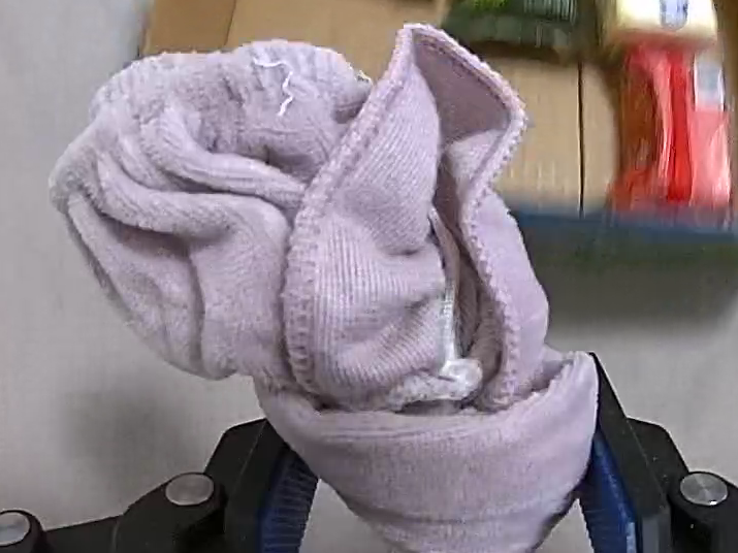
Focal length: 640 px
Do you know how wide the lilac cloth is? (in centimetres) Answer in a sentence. It measures about 5.1 centimetres.
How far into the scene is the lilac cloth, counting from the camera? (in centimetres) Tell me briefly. Around 7.4 centimetres.
